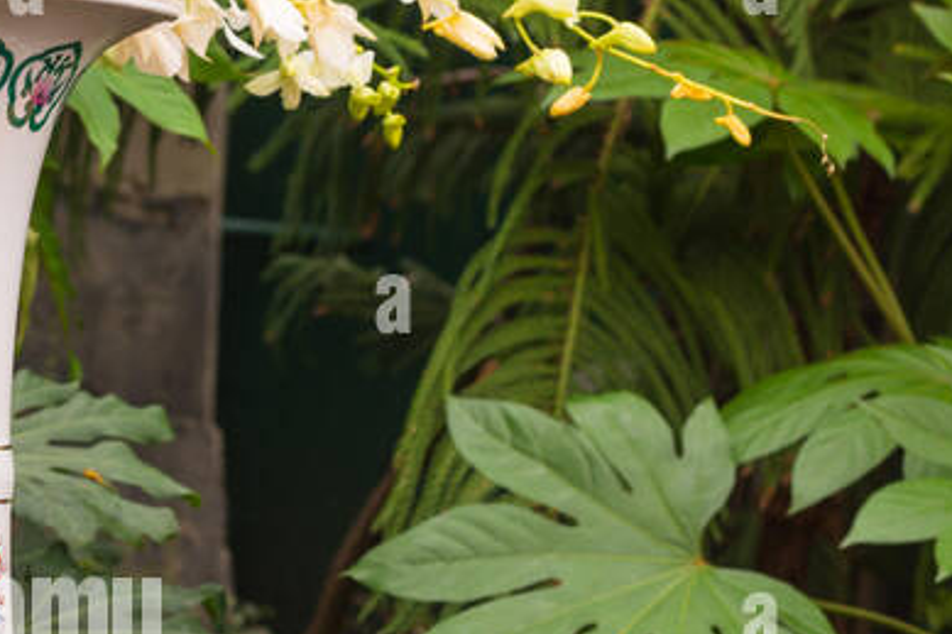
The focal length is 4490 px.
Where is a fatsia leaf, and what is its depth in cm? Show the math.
Location: (581, 574)
Endpoints: (363, 581), (794, 588)
Span in pixels = √((794 − 363)² + (588 − 581)²) = 431 px
Actual span ≈ 23.2 cm
Depth = focal length × actual span / span in pixels = 4490 × 23.2 / 431 = 241.7 cm
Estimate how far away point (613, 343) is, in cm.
284.7
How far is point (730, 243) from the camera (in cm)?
293.0
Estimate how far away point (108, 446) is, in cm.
264.3
